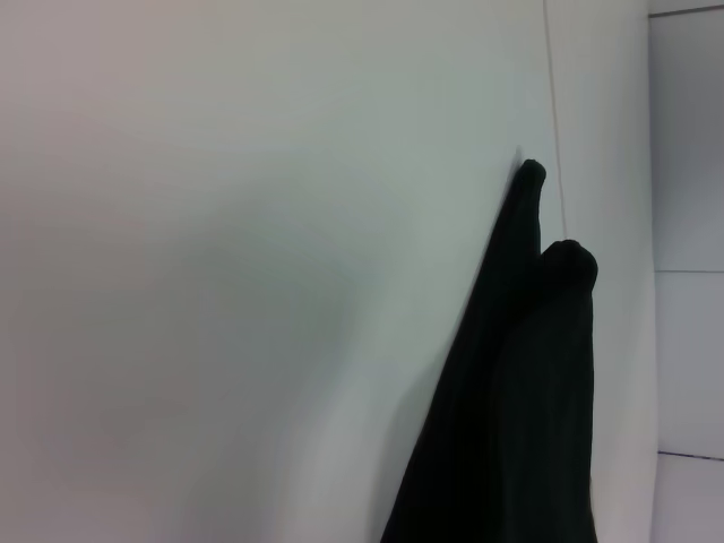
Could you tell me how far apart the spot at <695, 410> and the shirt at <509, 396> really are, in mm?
1040 mm.
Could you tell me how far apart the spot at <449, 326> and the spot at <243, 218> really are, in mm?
125 mm.
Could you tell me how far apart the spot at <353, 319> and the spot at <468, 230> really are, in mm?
96 mm.
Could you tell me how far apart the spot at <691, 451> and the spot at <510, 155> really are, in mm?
1091 mm.
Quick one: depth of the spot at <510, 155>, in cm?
31 cm.
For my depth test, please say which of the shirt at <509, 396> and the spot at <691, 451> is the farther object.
The spot at <691, 451>.
